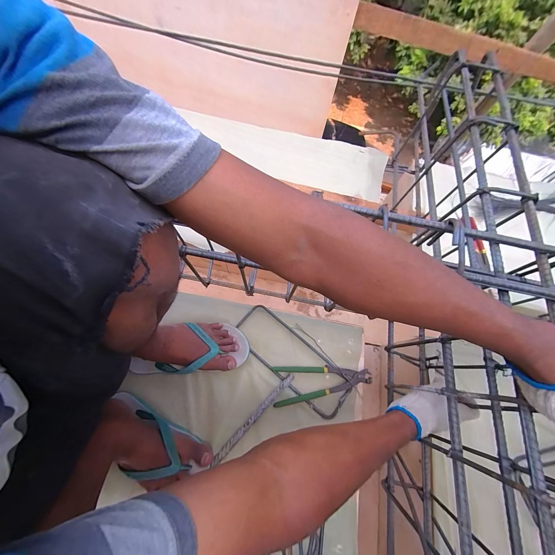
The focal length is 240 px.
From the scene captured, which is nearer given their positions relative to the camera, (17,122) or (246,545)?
(17,122)

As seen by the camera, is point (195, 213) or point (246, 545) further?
point (246, 545)

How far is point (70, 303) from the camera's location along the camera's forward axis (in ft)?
0.455

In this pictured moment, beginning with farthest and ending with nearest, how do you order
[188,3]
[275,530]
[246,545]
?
1. [188,3]
2. [275,530]
3. [246,545]

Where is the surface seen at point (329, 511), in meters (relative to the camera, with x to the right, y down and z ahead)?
(0.055, 0.250, 0.254)

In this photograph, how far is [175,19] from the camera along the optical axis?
81.8 cm

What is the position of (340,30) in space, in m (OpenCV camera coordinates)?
(0.213, -0.839, 0.806)

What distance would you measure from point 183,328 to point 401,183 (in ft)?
3.316

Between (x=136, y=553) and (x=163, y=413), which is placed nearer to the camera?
(x=136, y=553)

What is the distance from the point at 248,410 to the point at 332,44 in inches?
46.64

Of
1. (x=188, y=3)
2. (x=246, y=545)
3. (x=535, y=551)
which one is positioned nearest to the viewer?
(x=246, y=545)

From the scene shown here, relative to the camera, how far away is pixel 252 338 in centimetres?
57.5

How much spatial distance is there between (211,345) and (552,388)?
0.510 metres

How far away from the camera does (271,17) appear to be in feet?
2.598

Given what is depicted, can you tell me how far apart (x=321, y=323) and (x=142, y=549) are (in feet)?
1.605

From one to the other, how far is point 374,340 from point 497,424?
1.502ft

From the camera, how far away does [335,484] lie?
0.264 meters

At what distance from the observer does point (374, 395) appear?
715 millimetres

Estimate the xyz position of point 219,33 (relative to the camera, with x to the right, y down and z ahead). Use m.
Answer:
(-0.202, -0.858, 0.833)

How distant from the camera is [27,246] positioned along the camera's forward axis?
11.2 cm

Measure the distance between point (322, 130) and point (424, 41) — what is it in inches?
16.99

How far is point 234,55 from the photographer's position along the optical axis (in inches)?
29.74

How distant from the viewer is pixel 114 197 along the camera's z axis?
14.1cm
